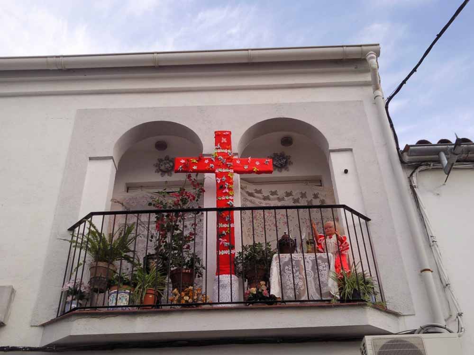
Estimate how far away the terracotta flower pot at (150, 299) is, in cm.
691.0
